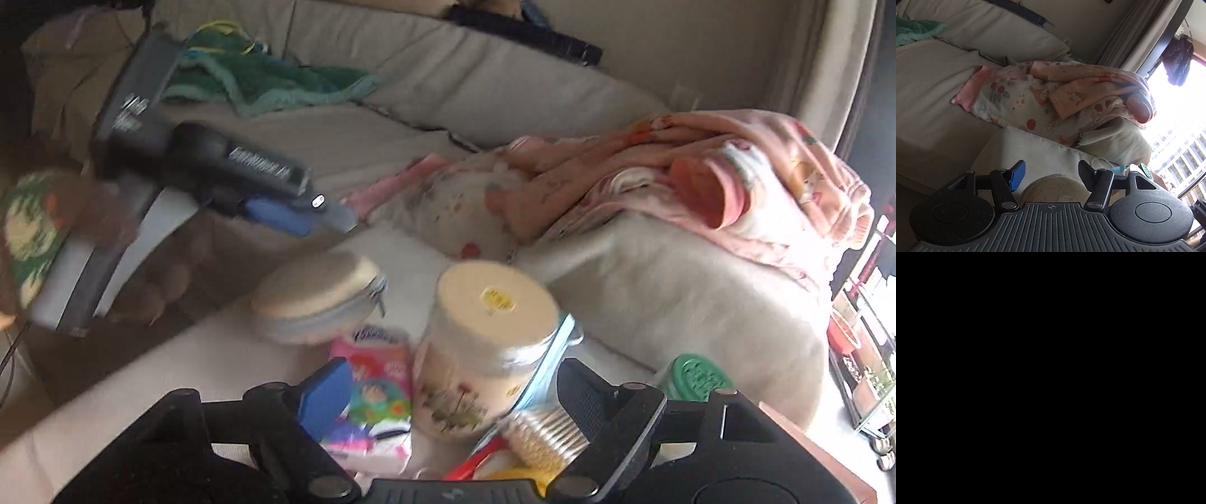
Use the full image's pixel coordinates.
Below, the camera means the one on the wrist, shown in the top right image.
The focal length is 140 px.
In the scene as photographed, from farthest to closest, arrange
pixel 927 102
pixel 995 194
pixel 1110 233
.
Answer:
pixel 927 102, pixel 995 194, pixel 1110 233

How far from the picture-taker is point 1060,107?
14.22 inches

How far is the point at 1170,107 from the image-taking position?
5.873 feet

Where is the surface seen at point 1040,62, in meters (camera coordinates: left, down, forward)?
(0.038, -0.226, 0.463)

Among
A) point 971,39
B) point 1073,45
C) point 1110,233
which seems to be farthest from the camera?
point 1073,45

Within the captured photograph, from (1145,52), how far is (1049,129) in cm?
70.8

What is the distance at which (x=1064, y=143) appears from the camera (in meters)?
0.351

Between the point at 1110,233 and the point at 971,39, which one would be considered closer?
the point at 1110,233

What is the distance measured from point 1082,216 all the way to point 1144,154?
1.505ft

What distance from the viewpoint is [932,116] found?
0.240m

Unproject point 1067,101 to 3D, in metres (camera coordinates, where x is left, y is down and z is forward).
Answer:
(-0.041, -0.068, 0.362)

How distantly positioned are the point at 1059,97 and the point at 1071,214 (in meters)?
0.337

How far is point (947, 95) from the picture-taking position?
293mm

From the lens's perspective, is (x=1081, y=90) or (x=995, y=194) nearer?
(x=995, y=194)

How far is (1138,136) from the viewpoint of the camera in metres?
0.353

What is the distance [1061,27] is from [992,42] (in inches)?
20.28

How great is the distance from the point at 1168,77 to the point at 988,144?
2217 millimetres

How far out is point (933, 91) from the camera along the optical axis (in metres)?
0.266

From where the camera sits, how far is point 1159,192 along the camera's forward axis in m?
0.060

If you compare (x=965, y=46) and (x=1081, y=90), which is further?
(x=965, y=46)

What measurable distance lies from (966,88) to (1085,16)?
0.940 meters

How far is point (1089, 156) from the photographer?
1.156 feet

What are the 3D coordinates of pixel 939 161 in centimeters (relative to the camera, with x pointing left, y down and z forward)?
(21.9, 6.5, 21.7)
